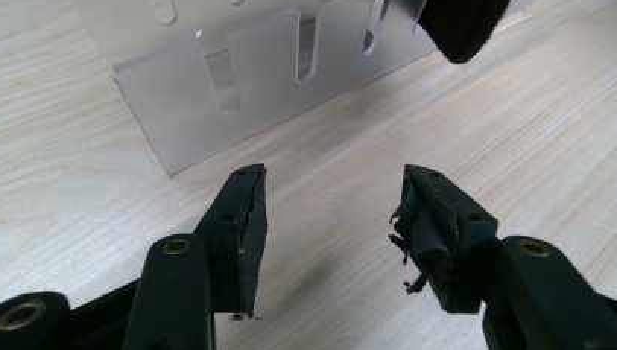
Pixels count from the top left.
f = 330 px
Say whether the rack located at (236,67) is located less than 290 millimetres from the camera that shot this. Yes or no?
Yes.
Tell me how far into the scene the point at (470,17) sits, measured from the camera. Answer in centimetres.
12.7 centimetres.
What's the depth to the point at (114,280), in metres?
0.131 metres.
